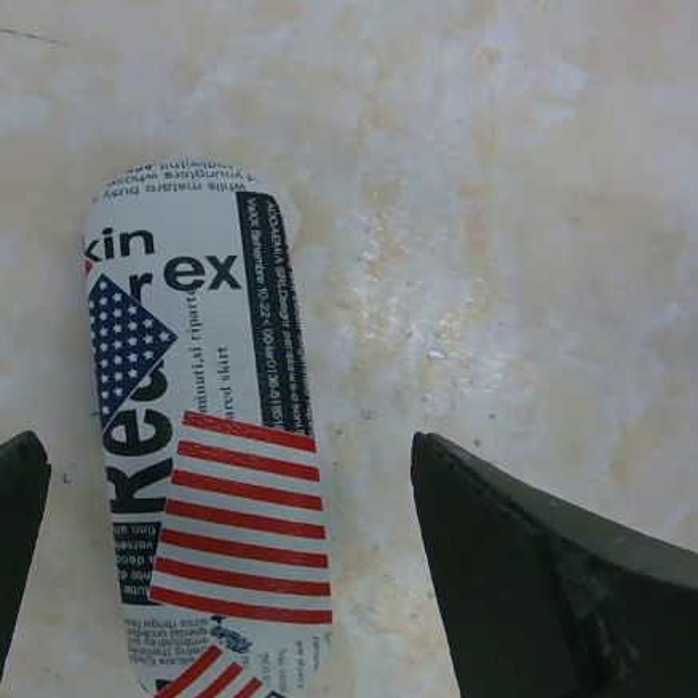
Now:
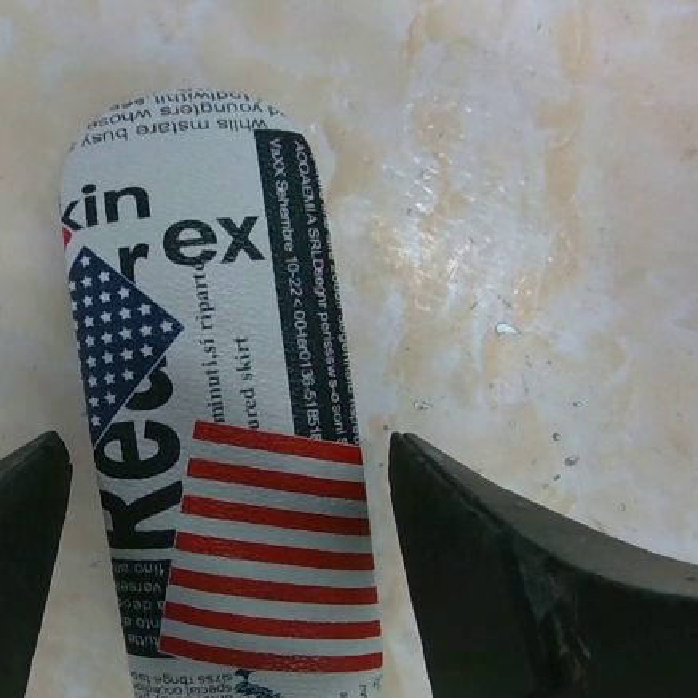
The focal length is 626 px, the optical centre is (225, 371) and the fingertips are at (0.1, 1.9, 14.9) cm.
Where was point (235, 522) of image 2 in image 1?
[214, 492]
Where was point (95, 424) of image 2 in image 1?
[104, 412]
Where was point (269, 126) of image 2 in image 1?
[247, 189]
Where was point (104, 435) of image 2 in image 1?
[112, 421]
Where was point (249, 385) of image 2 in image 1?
[227, 385]
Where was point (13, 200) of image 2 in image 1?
[41, 241]
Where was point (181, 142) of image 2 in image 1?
[179, 198]
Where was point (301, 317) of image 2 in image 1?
[268, 333]
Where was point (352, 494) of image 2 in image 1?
[308, 476]
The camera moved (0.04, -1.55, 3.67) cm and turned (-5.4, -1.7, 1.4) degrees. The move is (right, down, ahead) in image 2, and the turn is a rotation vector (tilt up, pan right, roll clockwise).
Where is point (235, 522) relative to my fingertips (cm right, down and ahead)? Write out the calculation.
Same point in image 1: (214, 492)
Lens distortion: small
With the camera's turn undone = (214, 492) rotated by (5.4, 1.7, -1.4) degrees = (235, 432)
Parallax in y = 432 − 522 = -90 px
Pixels from centre = 432 − 371 = 61 px
Depth = (focal length × move down − pixels from centre × move ahead) / parallax = (626 × (-1.55) − 61 × 3.67) / (-90) = (-970.3 − 223.87) / (-90) = -1194.17 / (-90) = 13.3 cm
Right of the camera = (x − centre x) × depth / focal length = (235 − 225) × 13.3 / 626 = 0.2 cm
Down from the camera = (y − centre y) × depth / focal length = (522 − 371) × 13.3 / 626 = 3.2 cm
Offset = (right, down, depth) − fingertips = (0.2, 3.2, 13.3) − (0.1, 1.9, 14.9) = (0.1, 1.3, -1.6) cm
Is that point where the fingertips would close? yes
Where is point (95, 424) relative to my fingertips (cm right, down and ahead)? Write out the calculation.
Same point in image 1: (104, 412)
Lens distortion: small
With the camera's turn undone = (104, 412) rotated by (5.4, 1.7, -1.4) degrees = (124, 356)
Parallax in y = 356 − 424 = -68 px
Pixels from centre = 356 − 371 = -15 px
Depth = (focal length × move down − pixels from centre × move ahead) / parallax = (626 × (-1.55) − (-15) × 3.67) / (-68) = (-970.3 − (-55.05)) / (-68) = -915.25 / (-68) = 13.5 cm
Right of the camera = (x − centre x) × depth / focal length = (95 − 225) × 13.5 / 626 = -2.8 cm
Down from the camera = (y − centre y) × depth / focal length = (424 − 371) × 13.5 / 626 = 1.1 cm
Offset = (right, down, depth) − fingertips = (-2.8, 1.1, 13.5) − (0.1, 1.9, 14.9) = (-2.9, -0.8, -1.4) cm
Is that point where the fingertips would close? maybe
